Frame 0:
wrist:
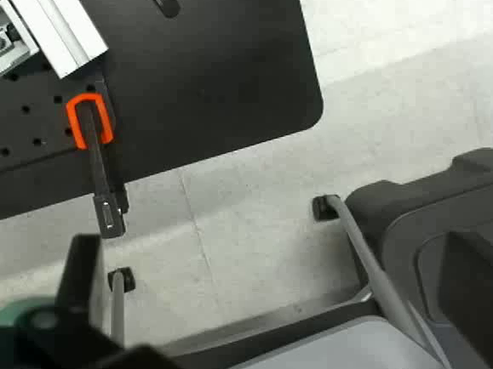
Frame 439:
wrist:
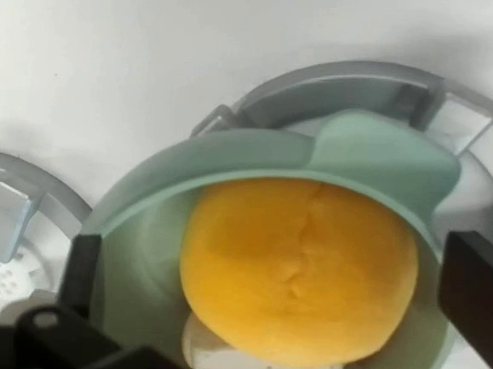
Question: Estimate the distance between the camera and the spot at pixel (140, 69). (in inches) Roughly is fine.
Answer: roughly 9 in

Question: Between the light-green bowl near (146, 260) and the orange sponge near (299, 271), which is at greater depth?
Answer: the light-green bowl

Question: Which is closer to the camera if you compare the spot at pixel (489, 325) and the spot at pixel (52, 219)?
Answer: the spot at pixel (489, 325)

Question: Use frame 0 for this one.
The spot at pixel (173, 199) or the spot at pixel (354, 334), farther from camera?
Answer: the spot at pixel (173, 199)

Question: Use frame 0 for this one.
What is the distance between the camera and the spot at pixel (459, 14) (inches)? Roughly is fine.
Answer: roughly 52 in

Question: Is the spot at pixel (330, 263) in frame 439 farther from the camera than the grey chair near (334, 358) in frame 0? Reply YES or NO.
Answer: NO

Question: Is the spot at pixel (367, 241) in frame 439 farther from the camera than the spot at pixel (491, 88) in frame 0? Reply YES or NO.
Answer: NO

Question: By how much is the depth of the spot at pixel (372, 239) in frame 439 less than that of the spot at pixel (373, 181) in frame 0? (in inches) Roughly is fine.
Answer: 47 in

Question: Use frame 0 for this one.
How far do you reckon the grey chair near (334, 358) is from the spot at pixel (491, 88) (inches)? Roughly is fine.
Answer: roughly 36 in

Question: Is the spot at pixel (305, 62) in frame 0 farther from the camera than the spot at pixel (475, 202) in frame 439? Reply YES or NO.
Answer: YES

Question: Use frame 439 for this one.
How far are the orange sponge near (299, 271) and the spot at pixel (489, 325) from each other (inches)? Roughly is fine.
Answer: roughly 2 in

